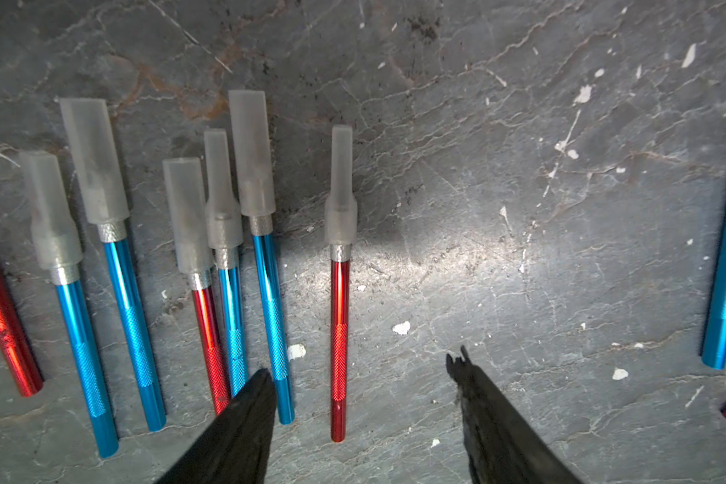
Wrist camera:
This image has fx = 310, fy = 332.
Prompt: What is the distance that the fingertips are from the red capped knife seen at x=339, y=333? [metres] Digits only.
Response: 0.039

